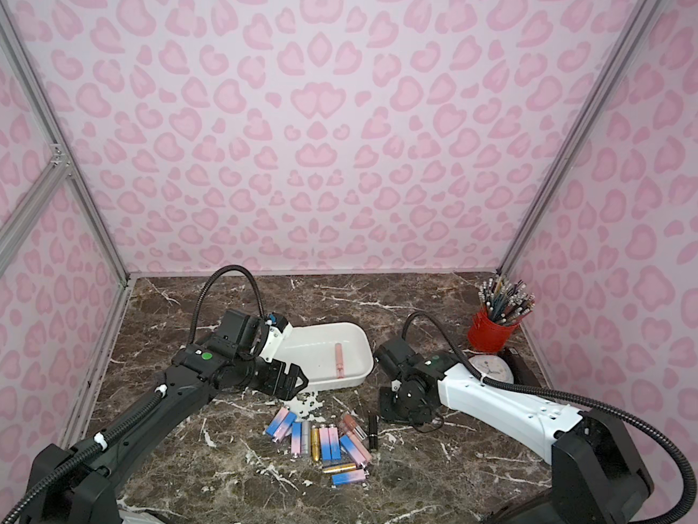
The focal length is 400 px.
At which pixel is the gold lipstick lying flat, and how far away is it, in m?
(331, 469), 0.855 m
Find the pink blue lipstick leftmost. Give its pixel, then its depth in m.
(283, 418), 0.920 m
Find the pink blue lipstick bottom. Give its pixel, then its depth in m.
(355, 476), 0.838 m
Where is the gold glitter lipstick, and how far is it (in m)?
(315, 430), 0.909 m
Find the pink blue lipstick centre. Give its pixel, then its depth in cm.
(329, 440), 88.6 cm
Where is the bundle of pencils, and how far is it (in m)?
(509, 300), 0.924 m
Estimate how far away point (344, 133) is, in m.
0.952
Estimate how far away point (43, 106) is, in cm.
85.6
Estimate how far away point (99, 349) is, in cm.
112.5
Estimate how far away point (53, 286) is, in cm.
95.1
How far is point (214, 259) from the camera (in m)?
1.245
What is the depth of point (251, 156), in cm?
99.5
